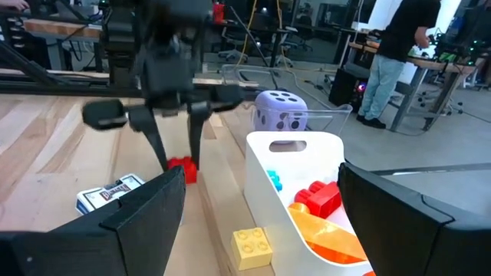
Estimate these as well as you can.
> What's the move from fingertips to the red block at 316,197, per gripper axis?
Should be 7.5 centimeters right, 11.5 centimeters down and 15.8 centimeters forward.
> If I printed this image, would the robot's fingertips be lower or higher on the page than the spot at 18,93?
The robot's fingertips are lower in the image.
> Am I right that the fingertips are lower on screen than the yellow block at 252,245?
No.
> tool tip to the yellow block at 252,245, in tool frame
Move the gripper 0.3 centimeters left, 12.7 centimeters down and 9.4 centimeters forward.
